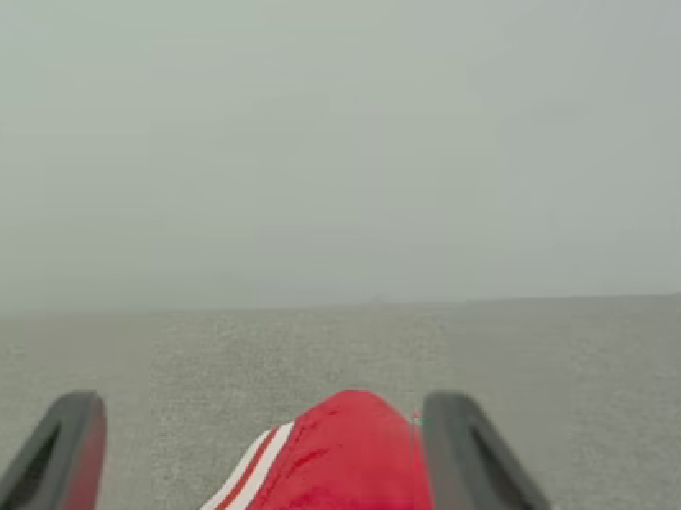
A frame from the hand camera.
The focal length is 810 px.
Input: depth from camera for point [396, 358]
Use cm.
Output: 43.3 centimetres
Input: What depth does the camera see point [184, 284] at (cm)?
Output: 68.6 centimetres
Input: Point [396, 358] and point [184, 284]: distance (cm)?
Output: 30.4 centimetres
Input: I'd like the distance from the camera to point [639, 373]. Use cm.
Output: 41.5 centimetres
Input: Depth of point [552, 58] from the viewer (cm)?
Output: 61.4 centimetres
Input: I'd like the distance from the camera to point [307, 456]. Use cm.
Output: 30.5 centimetres
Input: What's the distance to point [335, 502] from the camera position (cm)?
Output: 28.5 centimetres
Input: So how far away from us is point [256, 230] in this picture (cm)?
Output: 66.6 centimetres
